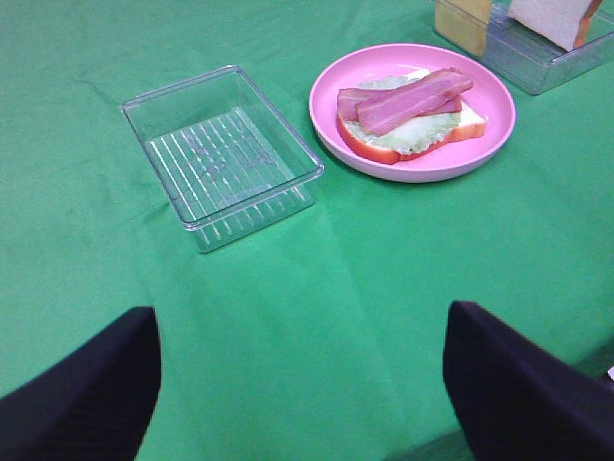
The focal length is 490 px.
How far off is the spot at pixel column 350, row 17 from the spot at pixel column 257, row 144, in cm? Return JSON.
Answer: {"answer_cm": 28.2}
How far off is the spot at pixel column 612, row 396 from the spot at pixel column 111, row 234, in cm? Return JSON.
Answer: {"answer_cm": 43.7}
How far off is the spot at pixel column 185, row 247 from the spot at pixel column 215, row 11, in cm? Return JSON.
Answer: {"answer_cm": 42.0}
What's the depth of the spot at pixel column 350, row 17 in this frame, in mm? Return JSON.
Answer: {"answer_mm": 680}
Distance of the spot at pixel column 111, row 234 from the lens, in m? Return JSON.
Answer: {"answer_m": 0.452}
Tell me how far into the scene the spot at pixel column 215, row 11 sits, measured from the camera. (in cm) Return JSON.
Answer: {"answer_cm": 70.0}
